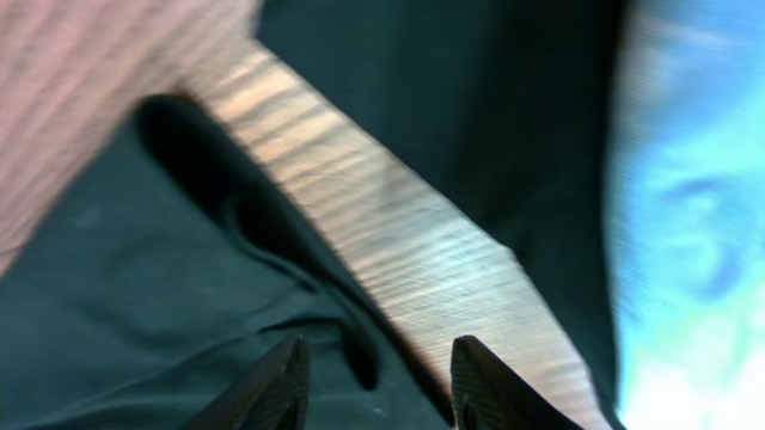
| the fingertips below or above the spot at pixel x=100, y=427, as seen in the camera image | above |
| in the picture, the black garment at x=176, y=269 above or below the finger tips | above |
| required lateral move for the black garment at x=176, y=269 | left |
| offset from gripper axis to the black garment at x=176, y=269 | left 95 millimetres and down 28 millimetres |
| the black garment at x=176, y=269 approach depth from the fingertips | 81 millimetres |
